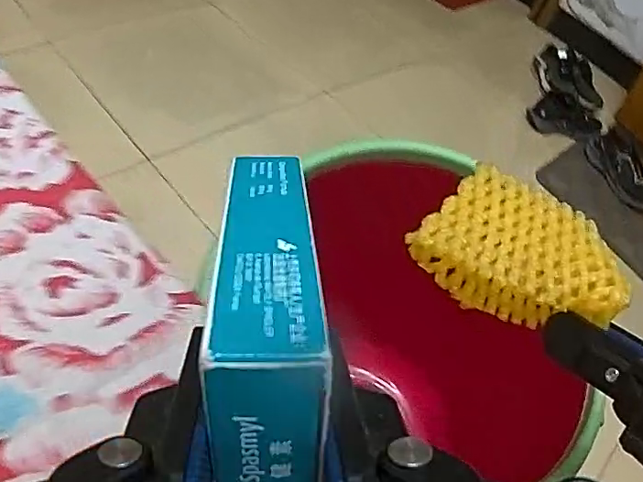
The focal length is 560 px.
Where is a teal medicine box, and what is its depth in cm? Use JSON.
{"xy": [270, 326], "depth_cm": 8.9}
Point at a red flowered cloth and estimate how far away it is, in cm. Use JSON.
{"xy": [23, 255], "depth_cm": 23.1}
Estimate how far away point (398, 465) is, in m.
0.075
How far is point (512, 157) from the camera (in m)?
1.345
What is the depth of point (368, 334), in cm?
49.5
